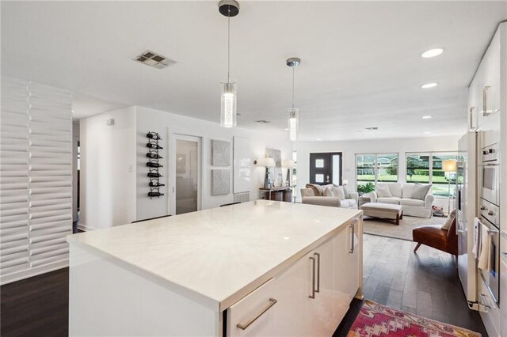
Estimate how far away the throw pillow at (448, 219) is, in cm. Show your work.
Edge pixels: (455, 209), (444, 229)
Physical size ≈ 31.5 cm
Size in pixels = √((455 - 444)² + (229 - 209)²) = 23 px
Focal length ≈ 250 px
Depth = focal length · physical size / size in pixels = 250 · 31.5 / 23 = 342.4 cm
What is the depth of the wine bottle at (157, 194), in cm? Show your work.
Edge pixels: (147, 194), (164, 194)
Physical size ≈ 29.0 cm
Size in pixels = 164 - 147 = 17 px
Depth = focal length · physical size / size in pixels = 250 · 29.0 / 17 = 426.5 cm
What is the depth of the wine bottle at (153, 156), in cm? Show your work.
Edge pixels: (146, 154), (162, 157)
Physical size ≈ 28.6 cm
Size in pixels = √((162 - 146)² + (157 - 154)²) = 16 px
Depth = focal length · physical size / size in pixels = 250 · 28.6 / 16 = 446.9 cm
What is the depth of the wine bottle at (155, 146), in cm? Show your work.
Edge pixels: (146, 144), (163, 148)
Physical size ≈ 30.4 cm
Size in pixels = √((163 - 146)² + (148 - 144)²) = 17 px
Depth = focal length · physical size / size in pixels = 250 · 30.4 / 17 = 447.1 cm
